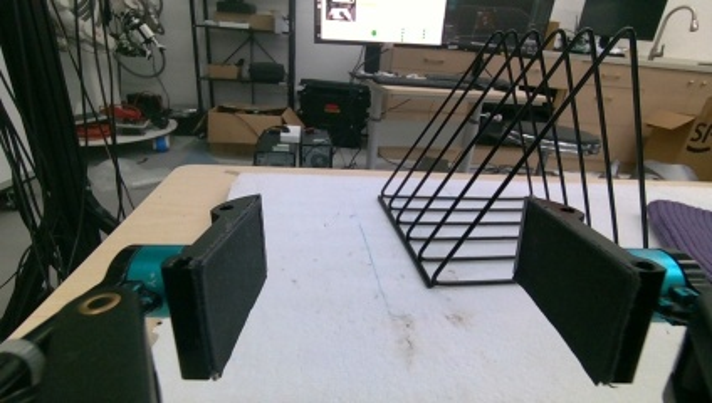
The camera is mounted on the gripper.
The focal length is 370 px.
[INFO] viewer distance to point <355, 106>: 2.824m
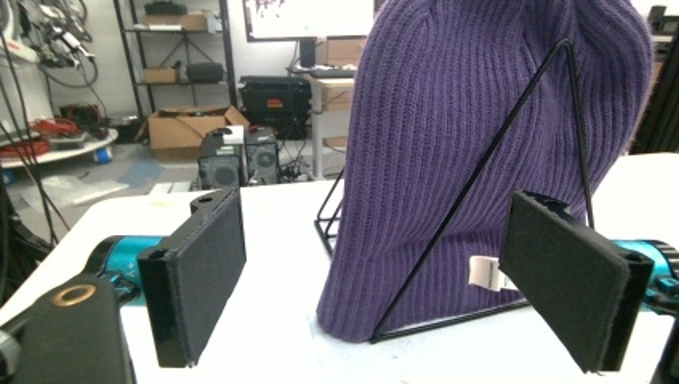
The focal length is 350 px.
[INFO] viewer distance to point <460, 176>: 0.195m
